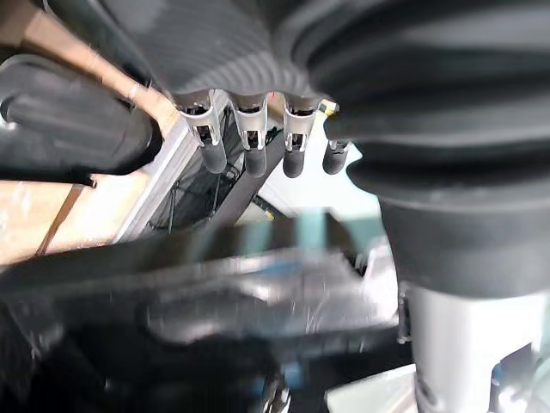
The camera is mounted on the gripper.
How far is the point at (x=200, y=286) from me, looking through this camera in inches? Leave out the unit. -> 6.2
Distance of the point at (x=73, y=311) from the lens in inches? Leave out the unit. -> 5.8
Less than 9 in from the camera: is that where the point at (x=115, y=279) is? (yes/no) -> yes
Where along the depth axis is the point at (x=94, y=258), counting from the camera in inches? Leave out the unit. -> 4.7
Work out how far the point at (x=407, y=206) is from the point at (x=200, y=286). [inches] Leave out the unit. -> 5.2
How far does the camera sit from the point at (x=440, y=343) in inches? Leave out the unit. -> 2.9
